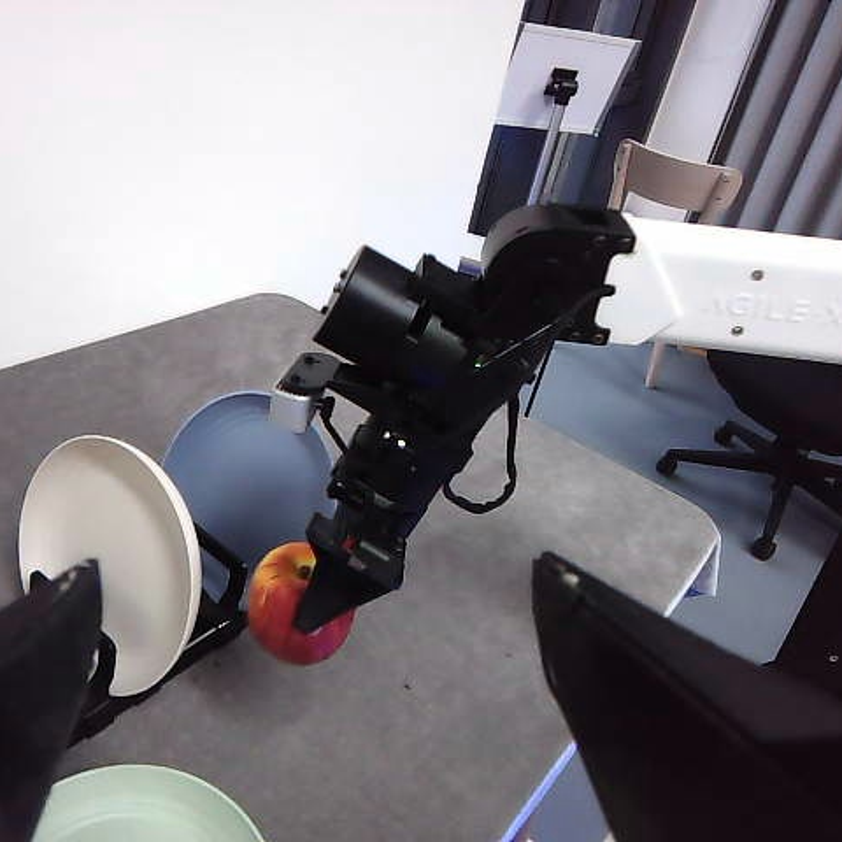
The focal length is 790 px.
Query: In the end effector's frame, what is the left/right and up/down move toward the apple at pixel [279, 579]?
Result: Left 3 cm, down 22 cm
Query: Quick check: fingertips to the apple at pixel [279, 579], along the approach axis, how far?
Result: About 36 cm
